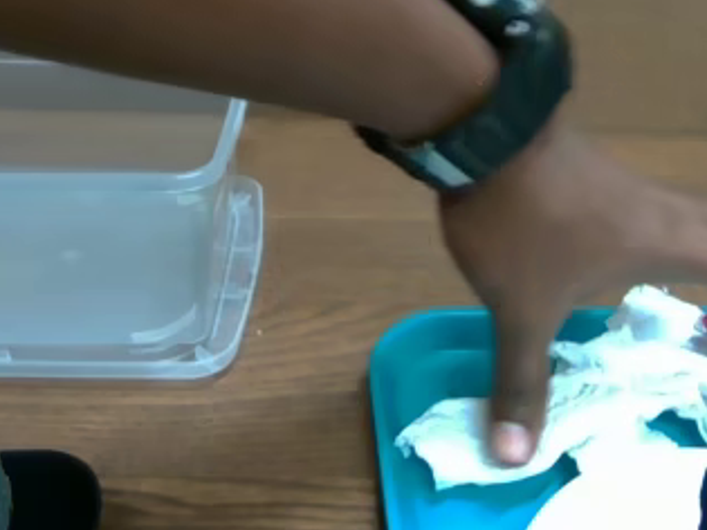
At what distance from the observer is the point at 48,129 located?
465 mm

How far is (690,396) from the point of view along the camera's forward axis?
31.3 cm

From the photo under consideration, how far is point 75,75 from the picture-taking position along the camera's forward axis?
441 mm

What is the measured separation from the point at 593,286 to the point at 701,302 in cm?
20.0

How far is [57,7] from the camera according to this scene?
15.8 cm

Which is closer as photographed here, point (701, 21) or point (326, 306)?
point (326, 306)

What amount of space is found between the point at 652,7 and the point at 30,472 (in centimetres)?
53.2

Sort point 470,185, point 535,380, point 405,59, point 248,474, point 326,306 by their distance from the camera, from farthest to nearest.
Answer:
point 326,306, point 248,474, point 535,380, point 470,185, point 405,59

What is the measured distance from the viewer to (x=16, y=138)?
47.0 cm

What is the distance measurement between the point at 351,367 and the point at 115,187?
0.141 metres

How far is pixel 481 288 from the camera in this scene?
10.25 inches

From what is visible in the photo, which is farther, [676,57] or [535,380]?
[676,57]

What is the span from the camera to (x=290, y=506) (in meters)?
0.291

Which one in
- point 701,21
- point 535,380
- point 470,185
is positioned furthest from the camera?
point 701,21

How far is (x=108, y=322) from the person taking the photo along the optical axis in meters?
0.344

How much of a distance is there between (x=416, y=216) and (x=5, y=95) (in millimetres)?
270

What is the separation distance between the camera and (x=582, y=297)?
0.839ft

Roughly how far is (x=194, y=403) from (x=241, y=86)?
187 mm

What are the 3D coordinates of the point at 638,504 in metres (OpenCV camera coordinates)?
(0.107, 0.089, 0.276)

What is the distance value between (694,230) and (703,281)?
1.9cm

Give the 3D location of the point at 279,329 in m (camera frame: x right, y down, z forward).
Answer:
(-0.038, 0.033, 0.381)

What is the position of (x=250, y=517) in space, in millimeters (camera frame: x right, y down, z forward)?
(-40, 97, 287)

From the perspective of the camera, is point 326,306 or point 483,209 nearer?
point 483,209
